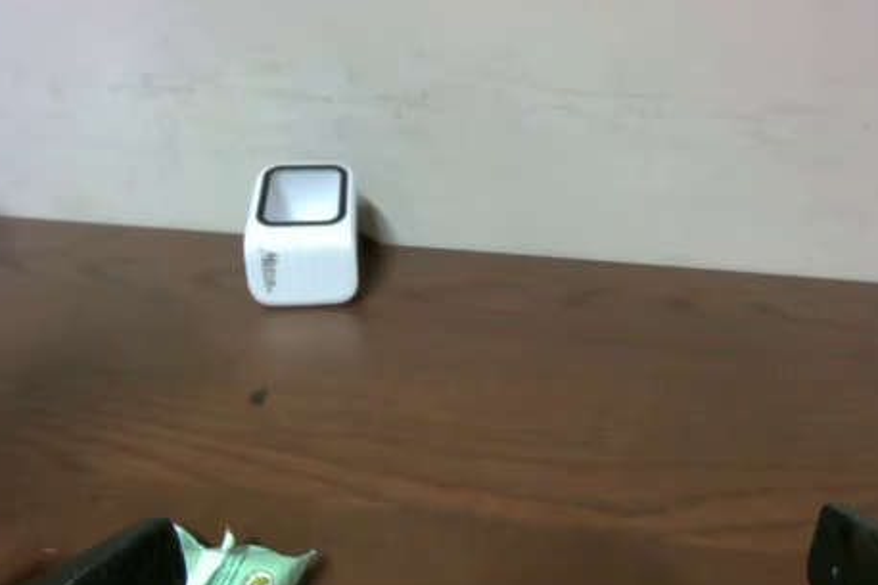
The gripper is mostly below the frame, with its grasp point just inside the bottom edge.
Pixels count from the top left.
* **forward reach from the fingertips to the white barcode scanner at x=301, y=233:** 40 centimetres.
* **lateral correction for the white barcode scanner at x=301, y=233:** Left.
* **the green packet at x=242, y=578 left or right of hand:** Left.
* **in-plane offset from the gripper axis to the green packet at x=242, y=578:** 10 centimetres left / 12 centimetres down.
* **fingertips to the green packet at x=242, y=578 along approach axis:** 12 centimetres.
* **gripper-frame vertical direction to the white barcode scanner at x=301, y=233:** Down.
